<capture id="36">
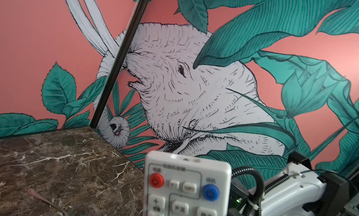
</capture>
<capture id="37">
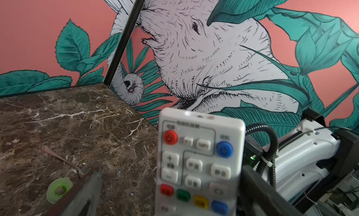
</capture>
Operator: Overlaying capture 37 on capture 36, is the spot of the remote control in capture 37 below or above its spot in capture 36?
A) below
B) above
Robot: B
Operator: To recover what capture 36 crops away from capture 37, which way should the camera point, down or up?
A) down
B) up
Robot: A
